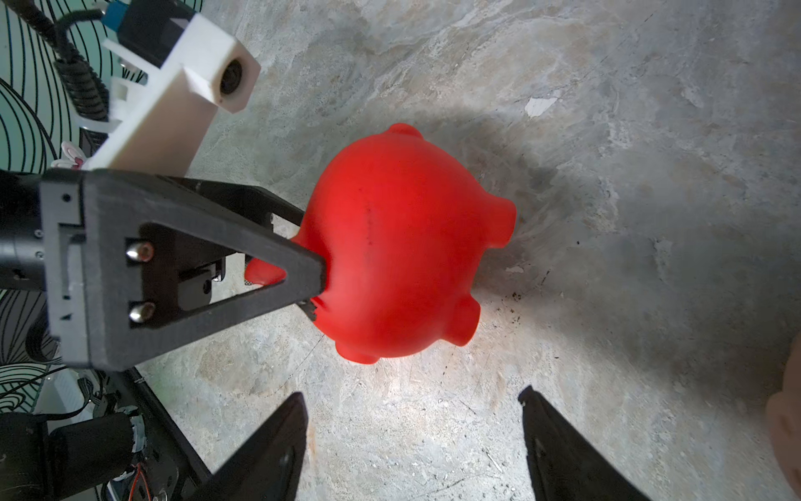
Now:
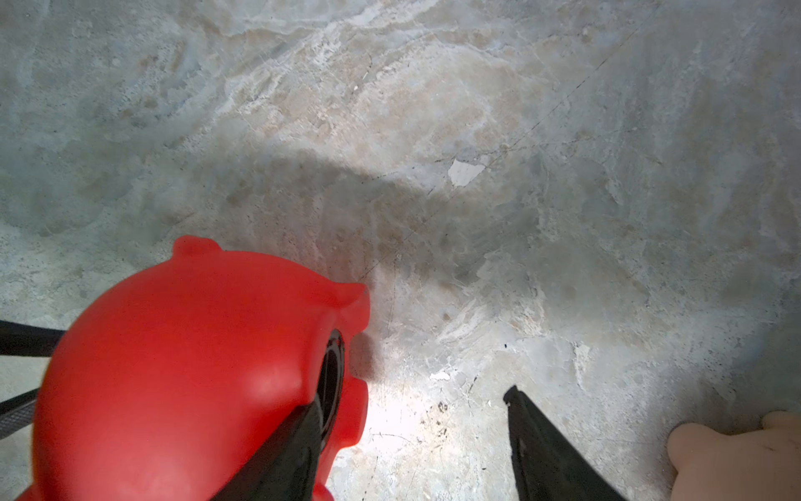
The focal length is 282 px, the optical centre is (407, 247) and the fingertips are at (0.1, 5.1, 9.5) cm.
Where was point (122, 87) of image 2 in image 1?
[319, 96]
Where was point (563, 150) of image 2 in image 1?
[633, 72]
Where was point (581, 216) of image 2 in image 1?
[655, 123]
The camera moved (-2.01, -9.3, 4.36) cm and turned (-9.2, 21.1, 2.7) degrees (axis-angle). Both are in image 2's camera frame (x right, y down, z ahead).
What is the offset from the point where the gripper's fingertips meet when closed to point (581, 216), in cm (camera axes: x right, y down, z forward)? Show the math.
Match in image 1: (655, 123)
Lens distortion: small
Without the rotation = (655, 123) rotated by (9.2, -21.1, -2.7) degrees = (516, 90)
Shift in y = 90 - 216 = -126 px
Pixels from centre = 90 - 247 = -157 px
Depth = (focal length × move down - pixels from centre × move ahead) / shift = (282 × (-9.3) - (-157) × 4.36) / (-126) = (-2622.6 - (-684.52)) / (-126) = -1938.08 / (-126) = 15.4 cm
Right of the camera = (x - centre x) × depth / focal length = (581 - 407) × 15.4 / 282 = 9.5 cm
Down from the camera = (y - centre y) × depth / focal length = (216 - 247) × 15.4 / 282 = -1.7 cm
From the fingertips = (right, down, depth) - fingertips = (9.5, -1.7, 15.4) - (0.1, 5.1, 9.5) = (9.4, -6.8, 5.9) cm
Would closing now pinch that exact spot? no
